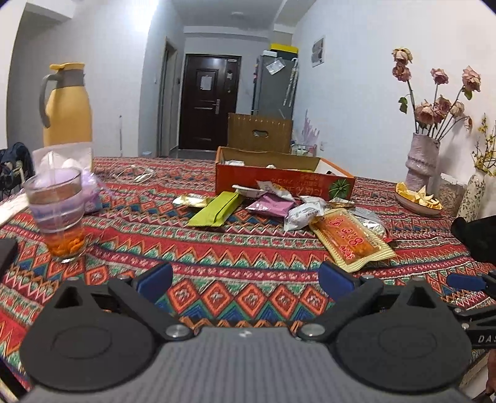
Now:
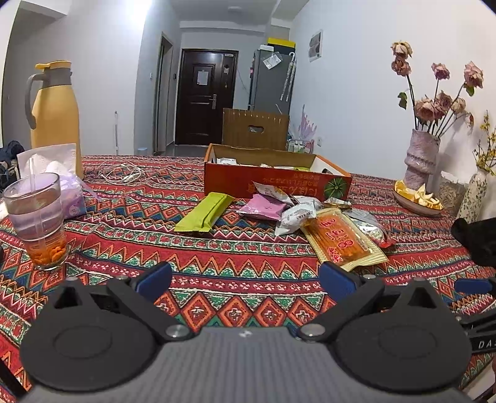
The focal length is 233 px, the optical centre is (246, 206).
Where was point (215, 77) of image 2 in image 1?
[219, 83]
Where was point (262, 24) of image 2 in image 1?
[265, 30]
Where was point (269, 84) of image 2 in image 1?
[272, 89]
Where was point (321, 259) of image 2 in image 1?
[332, 254]
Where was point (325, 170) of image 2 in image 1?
[329, 171]
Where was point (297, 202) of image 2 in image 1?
[303, 201]
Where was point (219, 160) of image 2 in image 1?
[227, 162]
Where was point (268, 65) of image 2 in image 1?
[271, 70]
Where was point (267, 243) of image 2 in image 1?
[278, 238]
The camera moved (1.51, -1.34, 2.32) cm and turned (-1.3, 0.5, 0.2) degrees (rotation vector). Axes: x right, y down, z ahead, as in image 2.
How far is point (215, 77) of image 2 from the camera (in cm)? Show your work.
Match in image 1: (219, 83)
Lens distortion: too large to triangulate
Estimated depth: about 423.6 cm
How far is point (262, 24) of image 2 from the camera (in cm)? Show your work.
Match in image 1: (265, 30)
Lens distortion: too large to triangulate
Estimated depth: about 350.1 cm
